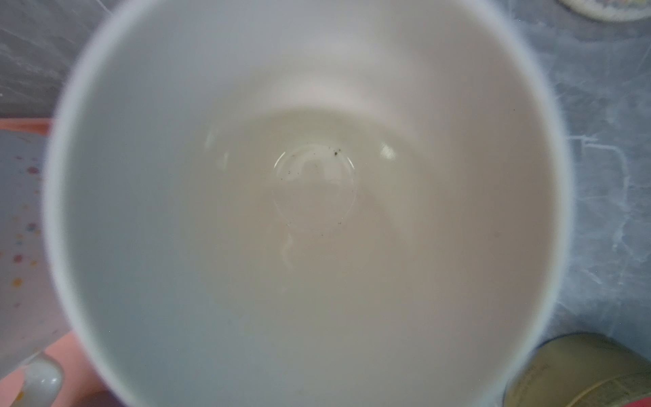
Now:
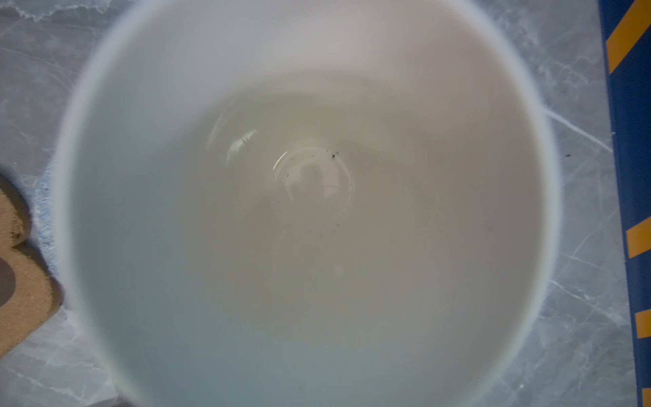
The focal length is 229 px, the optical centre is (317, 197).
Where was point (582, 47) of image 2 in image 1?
out of view
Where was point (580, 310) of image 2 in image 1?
out of view
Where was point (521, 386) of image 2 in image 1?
out of view
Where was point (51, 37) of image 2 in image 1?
out of view
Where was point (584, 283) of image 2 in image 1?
out of view
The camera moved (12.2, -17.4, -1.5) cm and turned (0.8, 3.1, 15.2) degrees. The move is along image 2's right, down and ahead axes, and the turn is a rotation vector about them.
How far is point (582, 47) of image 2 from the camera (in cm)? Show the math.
Match in image 1: out of view, so can't triangulate
Depth by eye ~ 15.3 cm
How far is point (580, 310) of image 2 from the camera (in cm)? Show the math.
Match in image 1: out of view, so can't triangulate
Depth by eye ~ 17.4 cm
